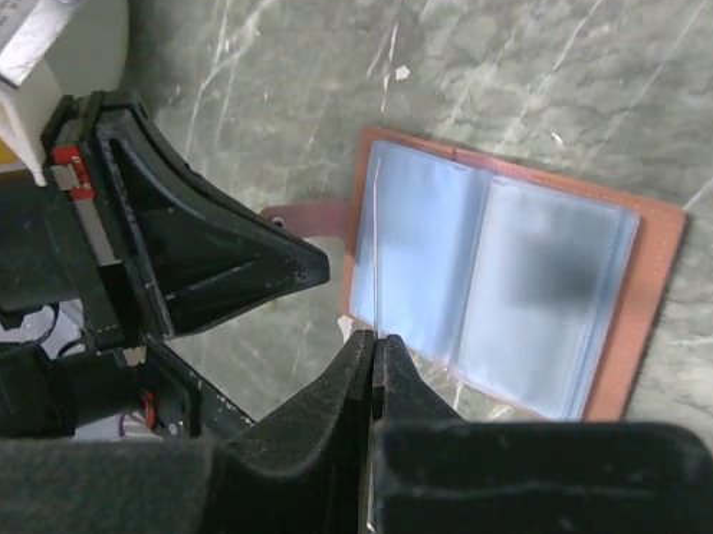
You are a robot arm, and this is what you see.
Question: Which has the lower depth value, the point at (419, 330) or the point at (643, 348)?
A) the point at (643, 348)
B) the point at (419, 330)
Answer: A

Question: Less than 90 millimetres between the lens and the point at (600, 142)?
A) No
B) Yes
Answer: A

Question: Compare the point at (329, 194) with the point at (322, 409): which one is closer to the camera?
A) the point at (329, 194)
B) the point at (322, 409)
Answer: B

